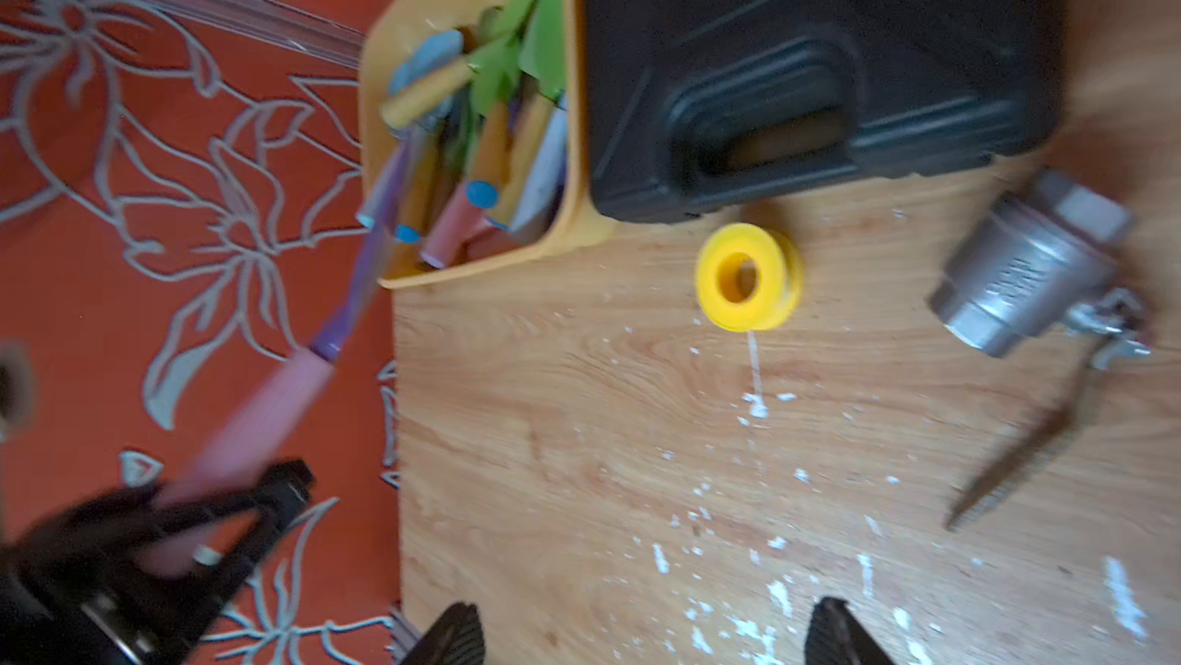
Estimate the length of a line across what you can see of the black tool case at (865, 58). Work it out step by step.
Actual size ≈ 23.6 cm
Edge pixels: (585, 58), (1060, 58)
Size in the image = 1060 − 585 = 475 px
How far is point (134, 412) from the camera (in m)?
0.552
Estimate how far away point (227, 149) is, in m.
0.604
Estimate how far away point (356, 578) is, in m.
0.717
